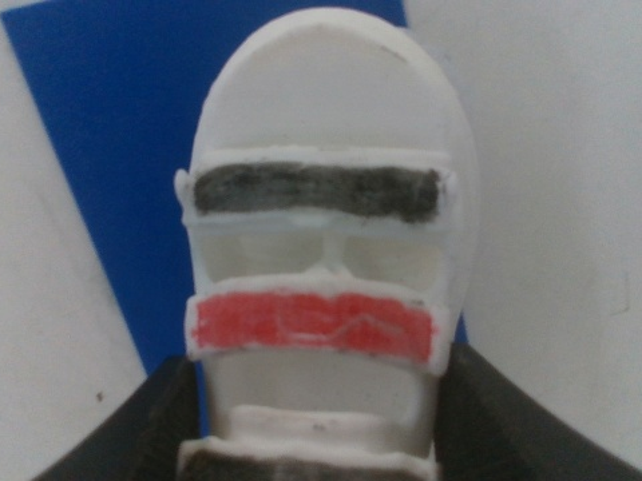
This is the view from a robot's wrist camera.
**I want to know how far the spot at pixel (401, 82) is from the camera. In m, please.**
0.129 m

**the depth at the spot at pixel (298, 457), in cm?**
11.3 cm

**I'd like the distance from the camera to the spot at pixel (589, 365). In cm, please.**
21.1 cm

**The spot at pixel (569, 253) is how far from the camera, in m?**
0.199 m

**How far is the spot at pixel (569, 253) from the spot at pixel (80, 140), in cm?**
15.2 cm

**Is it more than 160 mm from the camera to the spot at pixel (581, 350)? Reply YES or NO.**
YES

